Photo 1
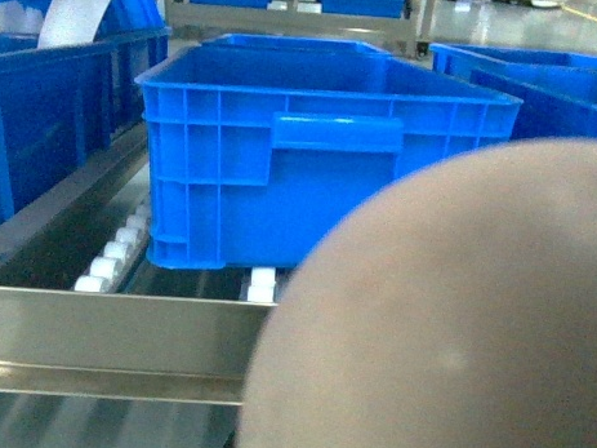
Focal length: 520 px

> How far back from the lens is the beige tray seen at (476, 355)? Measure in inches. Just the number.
2.2
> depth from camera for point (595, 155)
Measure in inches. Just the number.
2.9
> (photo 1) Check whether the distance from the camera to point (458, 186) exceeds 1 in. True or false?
True.
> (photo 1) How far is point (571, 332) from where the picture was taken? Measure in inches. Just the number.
2.2
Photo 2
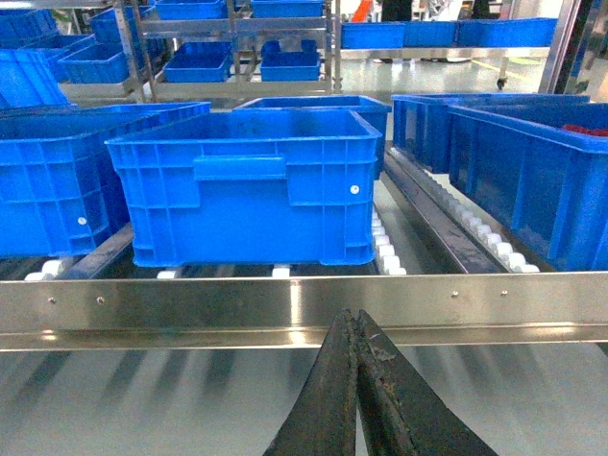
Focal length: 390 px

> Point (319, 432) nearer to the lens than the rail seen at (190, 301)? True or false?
True.
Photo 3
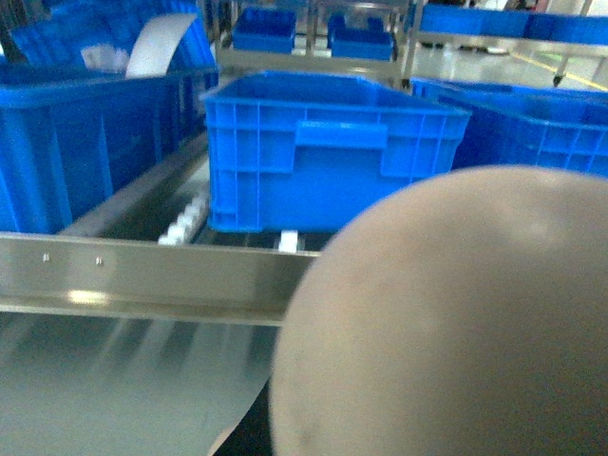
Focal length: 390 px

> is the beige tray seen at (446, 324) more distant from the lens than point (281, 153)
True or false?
False.
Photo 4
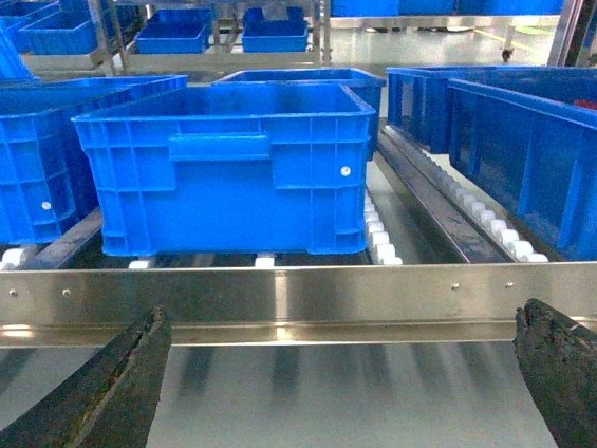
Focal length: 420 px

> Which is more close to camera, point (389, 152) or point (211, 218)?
point (211, 218)
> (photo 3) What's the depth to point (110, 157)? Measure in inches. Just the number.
20.5
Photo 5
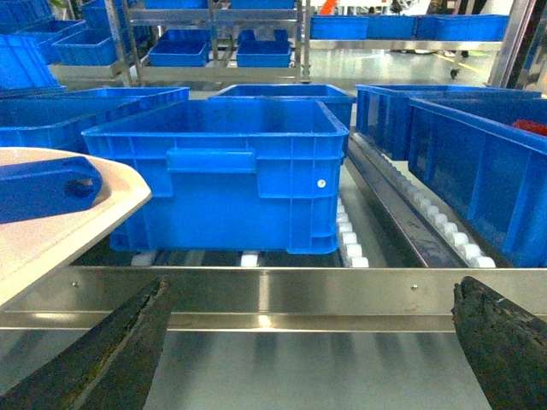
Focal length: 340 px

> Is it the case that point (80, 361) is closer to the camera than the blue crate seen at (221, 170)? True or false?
True.
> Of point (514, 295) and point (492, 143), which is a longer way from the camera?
point (492, 143)
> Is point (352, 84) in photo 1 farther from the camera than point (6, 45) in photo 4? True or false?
False.
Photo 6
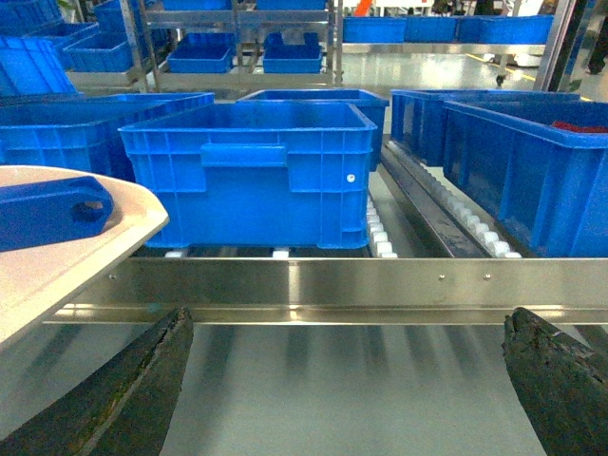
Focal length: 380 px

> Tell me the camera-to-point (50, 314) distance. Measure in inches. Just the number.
9.2
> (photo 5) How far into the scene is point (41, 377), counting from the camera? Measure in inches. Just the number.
2.5
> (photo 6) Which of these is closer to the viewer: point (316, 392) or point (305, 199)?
point (305, 199)
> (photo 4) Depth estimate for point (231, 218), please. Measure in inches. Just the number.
18.8
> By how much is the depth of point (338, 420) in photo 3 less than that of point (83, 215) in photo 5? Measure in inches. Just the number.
9.3
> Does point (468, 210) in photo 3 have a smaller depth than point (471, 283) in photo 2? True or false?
True.
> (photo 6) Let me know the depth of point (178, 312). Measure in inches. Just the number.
3.7
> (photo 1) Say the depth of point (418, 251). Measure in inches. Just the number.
2.7
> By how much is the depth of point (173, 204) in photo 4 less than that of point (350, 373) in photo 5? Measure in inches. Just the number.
10.1
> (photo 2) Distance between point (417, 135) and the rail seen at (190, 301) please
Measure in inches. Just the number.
30.4
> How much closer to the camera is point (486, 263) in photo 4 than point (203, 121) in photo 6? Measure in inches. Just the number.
12.9
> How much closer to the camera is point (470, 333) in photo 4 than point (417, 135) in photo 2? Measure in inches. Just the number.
20.9
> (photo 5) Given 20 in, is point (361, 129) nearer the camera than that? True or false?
False.
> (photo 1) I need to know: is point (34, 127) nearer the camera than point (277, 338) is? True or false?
False.
